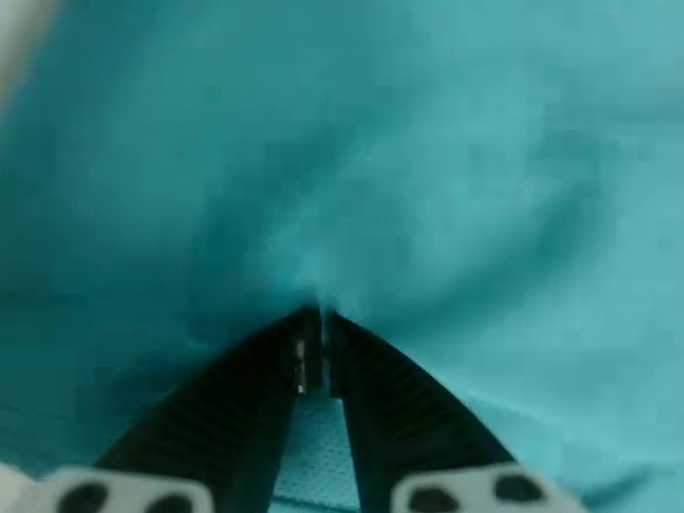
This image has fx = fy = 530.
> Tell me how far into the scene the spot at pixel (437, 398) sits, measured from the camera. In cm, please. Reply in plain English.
10.1 cm.
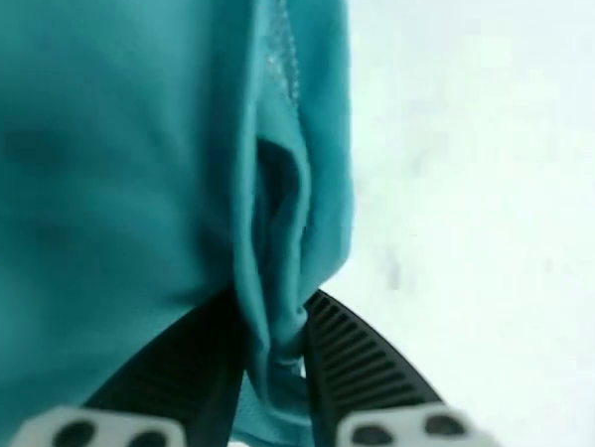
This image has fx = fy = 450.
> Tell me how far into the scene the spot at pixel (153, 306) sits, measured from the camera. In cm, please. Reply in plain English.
12.6 cm.
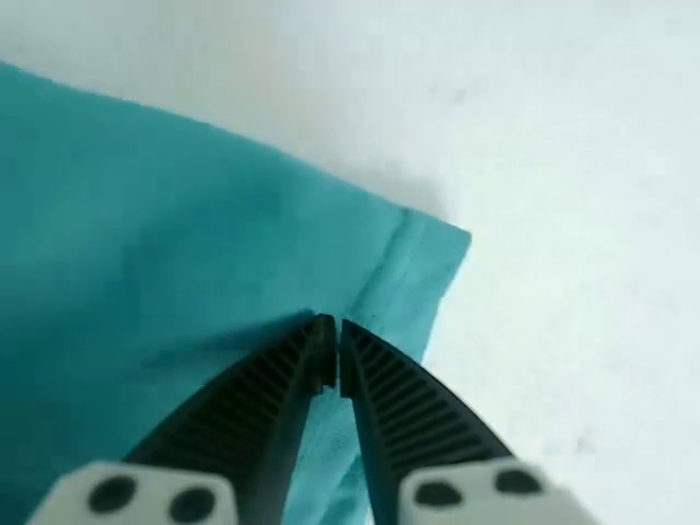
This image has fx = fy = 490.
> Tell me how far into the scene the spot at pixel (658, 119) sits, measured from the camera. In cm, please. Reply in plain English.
15.4 cm.
